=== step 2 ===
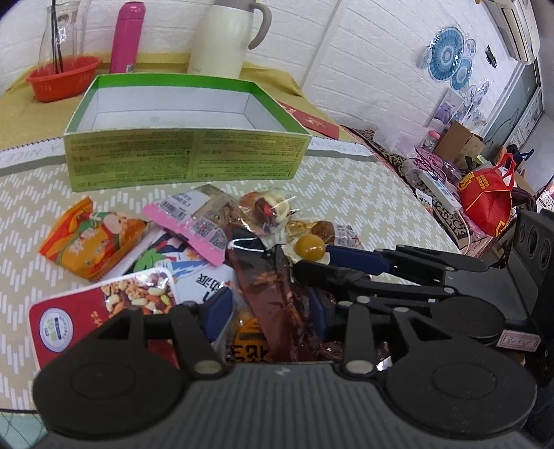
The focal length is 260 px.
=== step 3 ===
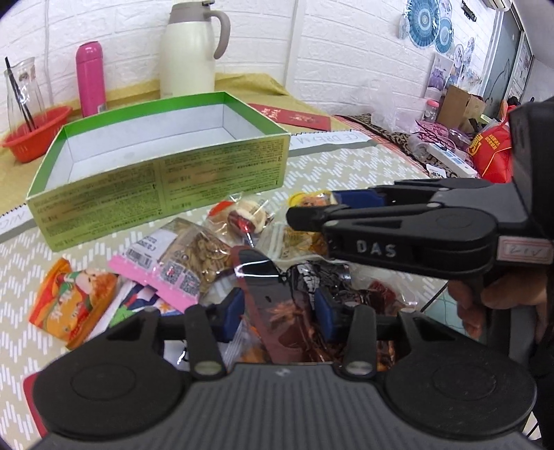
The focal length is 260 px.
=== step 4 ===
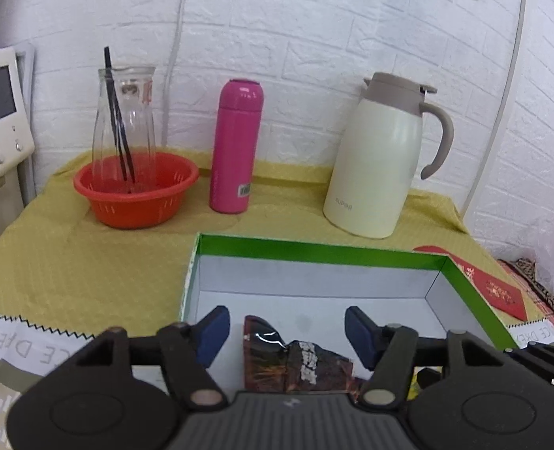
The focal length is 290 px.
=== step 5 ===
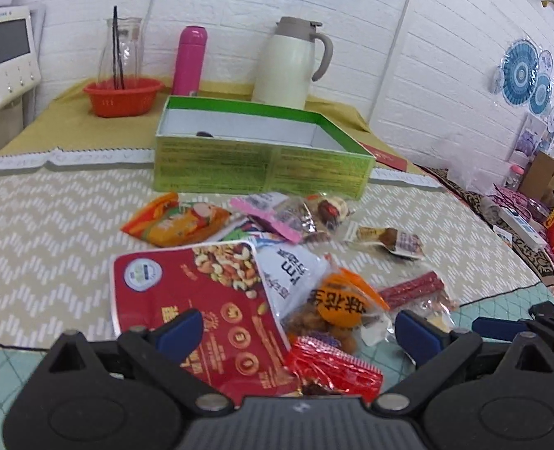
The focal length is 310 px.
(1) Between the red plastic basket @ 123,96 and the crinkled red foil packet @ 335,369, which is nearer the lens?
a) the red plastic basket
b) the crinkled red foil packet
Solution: b) the crinkled red foil packet
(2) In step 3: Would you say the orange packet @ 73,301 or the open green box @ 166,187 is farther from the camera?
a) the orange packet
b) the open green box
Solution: b) the open green box
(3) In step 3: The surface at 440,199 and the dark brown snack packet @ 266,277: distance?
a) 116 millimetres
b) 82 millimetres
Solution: a) 116 millimetres
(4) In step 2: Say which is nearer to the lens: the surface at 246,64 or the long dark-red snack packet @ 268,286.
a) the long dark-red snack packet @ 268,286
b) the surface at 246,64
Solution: a) the long dark-red snack packet @ 268,286
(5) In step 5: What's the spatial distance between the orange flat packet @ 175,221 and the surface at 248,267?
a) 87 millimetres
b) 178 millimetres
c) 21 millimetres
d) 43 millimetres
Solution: a) 87 millimetres
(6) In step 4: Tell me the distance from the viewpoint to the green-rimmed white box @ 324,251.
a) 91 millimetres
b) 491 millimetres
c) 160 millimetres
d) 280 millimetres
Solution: d) 280 millimetres
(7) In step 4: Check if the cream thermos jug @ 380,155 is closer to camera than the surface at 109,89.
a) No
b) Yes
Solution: a) No
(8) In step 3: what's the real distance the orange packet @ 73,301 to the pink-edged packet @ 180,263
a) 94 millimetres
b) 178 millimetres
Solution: a) 94 millimetres
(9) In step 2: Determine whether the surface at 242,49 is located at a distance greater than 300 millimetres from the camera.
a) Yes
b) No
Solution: a) Yes
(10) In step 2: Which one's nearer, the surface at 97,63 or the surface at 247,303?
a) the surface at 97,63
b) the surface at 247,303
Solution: b) the surface at 247,303
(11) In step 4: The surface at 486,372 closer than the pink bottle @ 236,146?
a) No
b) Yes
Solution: b) Yes
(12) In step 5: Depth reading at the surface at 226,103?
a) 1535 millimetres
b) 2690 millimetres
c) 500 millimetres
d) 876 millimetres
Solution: c) 500 millimetres
